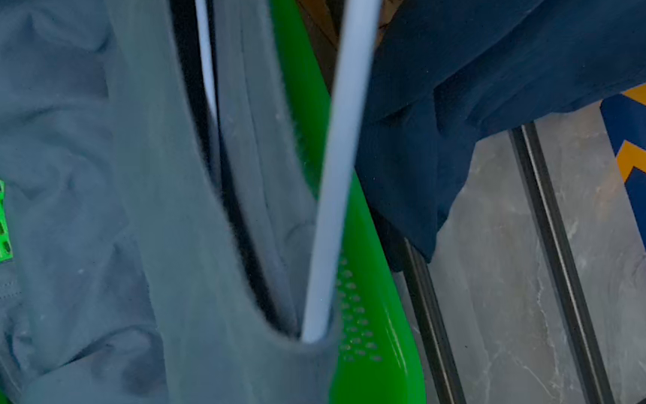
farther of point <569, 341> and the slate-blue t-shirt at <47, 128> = Point <569, 341>.
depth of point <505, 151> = 50.5 centimeters.
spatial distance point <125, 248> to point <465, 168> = 30.7 centimeters.
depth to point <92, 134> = 26.9 centimeters.
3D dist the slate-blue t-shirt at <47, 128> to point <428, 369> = 32.6 centimeters.
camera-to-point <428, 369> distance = 41.6 centimeters.
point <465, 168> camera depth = 46.3 centimeters.
